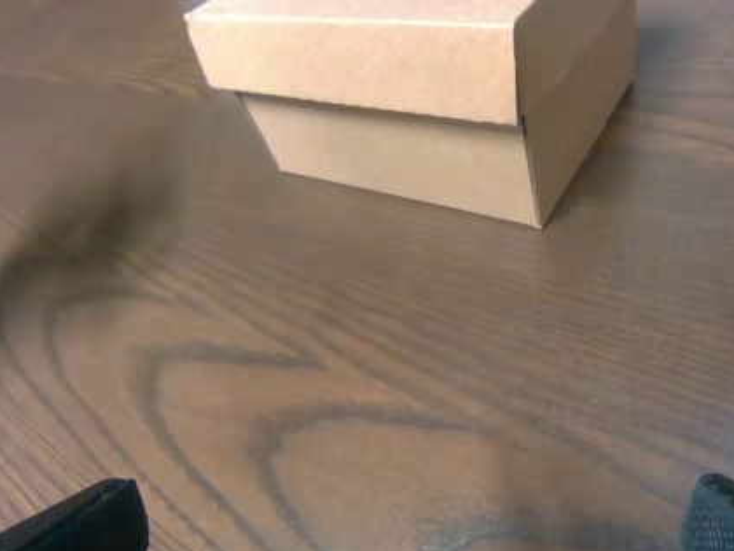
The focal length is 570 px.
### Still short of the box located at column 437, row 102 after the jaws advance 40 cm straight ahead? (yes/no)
No.

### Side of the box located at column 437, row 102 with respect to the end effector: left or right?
right

